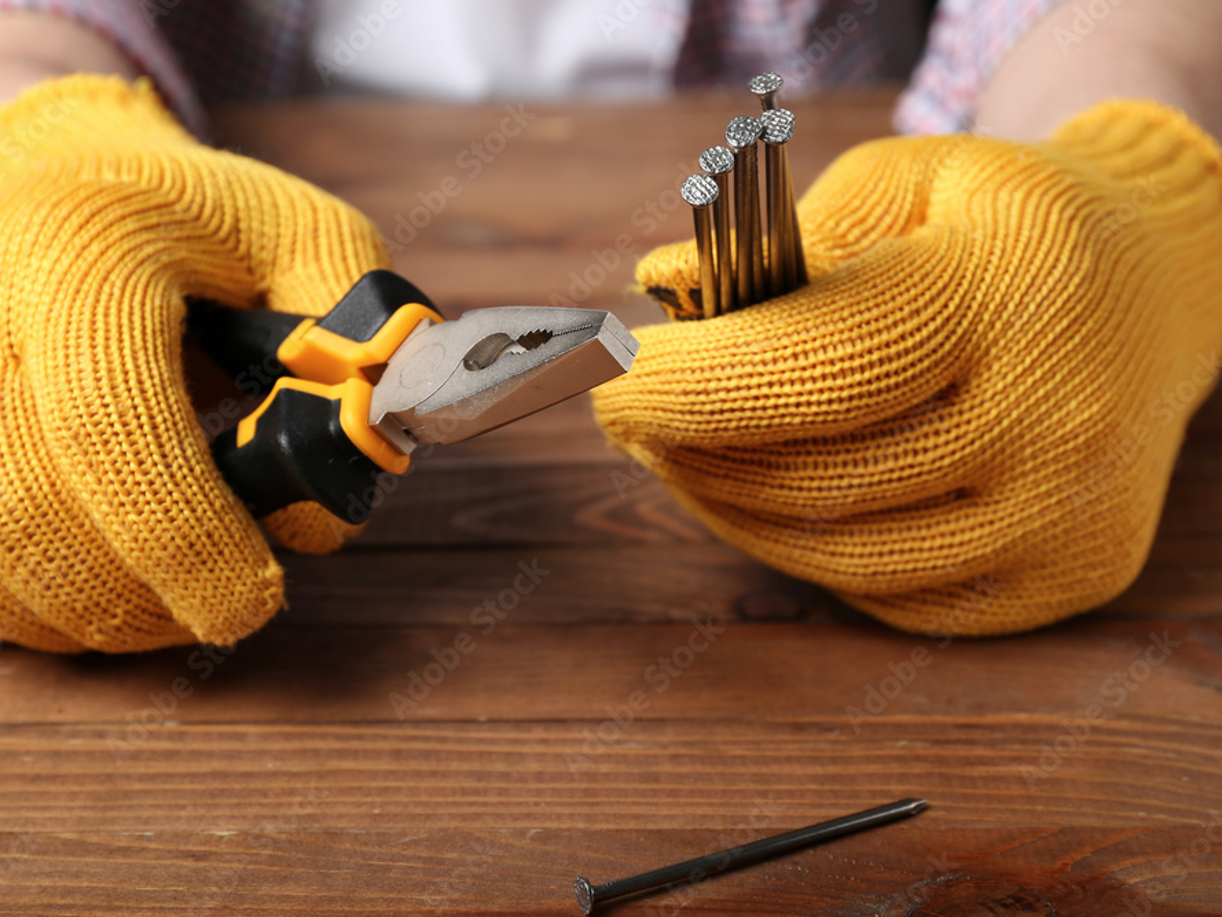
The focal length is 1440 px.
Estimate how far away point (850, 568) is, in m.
0.39
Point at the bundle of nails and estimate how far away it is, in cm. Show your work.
Position in the image: (749, 211)
Opposite edges: (736, 307), (766, 73)
Size in the image = sqrt((766 - 736)^2 + (307 - 73)^2) = 236 px
True size ≈ 5.7 cm
Depth = focal length * true size / size in the image = 1440 * 5.7 / 236 = 34.8 cm
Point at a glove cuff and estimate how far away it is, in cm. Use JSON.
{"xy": [41, 140], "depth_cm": 44.4}
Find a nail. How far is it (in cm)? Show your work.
Position in the image: (747, 209)
Opposite edges: (744, 117), (749, 304)
Size in the image = sqrt((749 - 744)^2 + (304 - 117)^2) = 187 px
True size ≈ 4.5 cm
Depth = focal length * true size / size in the image = 1440 * 4.5 / 187 = 34.7 cm
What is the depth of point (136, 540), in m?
0.35
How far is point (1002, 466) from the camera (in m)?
0.38
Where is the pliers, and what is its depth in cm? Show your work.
Position in the image: (391, 387)
Opposite edges: (213, 440), (630, 333)
Size in the image = sqrt((630 - 213)^2 + (440 - 333)^2) = 431 px
True size ≈ 10.5 cm
Depth = focal length * true size / size in the image = 1440 * 10.5 / 431 = 35.1 cm
